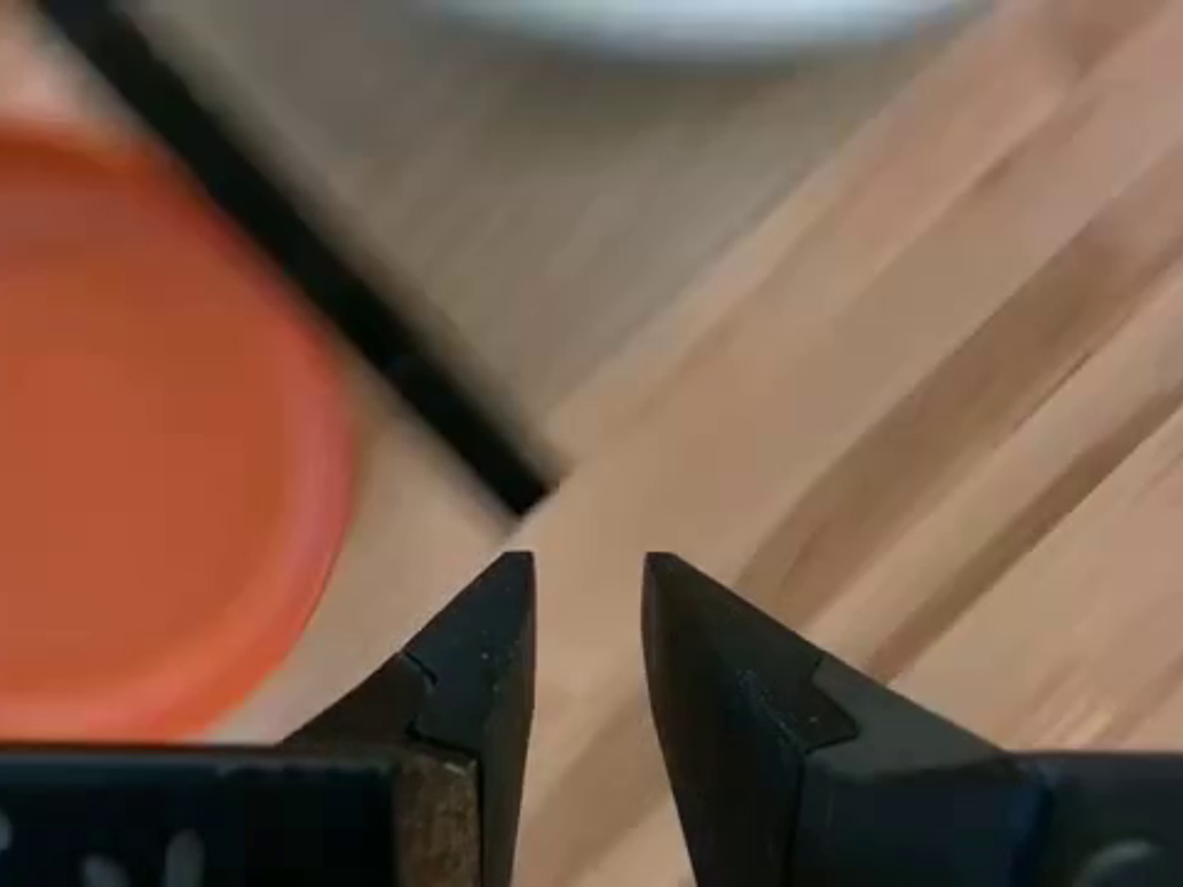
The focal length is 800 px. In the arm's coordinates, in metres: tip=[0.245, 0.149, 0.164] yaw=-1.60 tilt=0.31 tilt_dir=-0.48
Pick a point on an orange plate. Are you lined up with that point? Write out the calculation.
Orange plate: pixel (3, 422)
Going straight down, the gripper lands at: (486, 470)
Gap right in the picture: about -0.156 m
Gap up in the picture: about 0.019 m
Picture right, in the arm's axes = (cos(yaw), sin(yaw)) = (cos(-1.60), sin(-1.60)) = (-0.029, -1.000)
Picture up, in the arm's axes = (-sin(yaw), cos(yaw)) = (1.000, -0.029)
Move = gap right * picture right + gap up * picture up = -0.156 * (-0.029, -1.000) + 0.019 * (1.000, -0.029) = (0.024, 0.155) m
Goal = tip + move = (0.245, 0.149) + (0.024, 0.155) = (0.269, 0.304) m
Distance to move = sqrt(0.024^2 + 0.155^2) = 0.157 m
Lined up (within 0.02 m)? 0.157 >= 0.02, so no
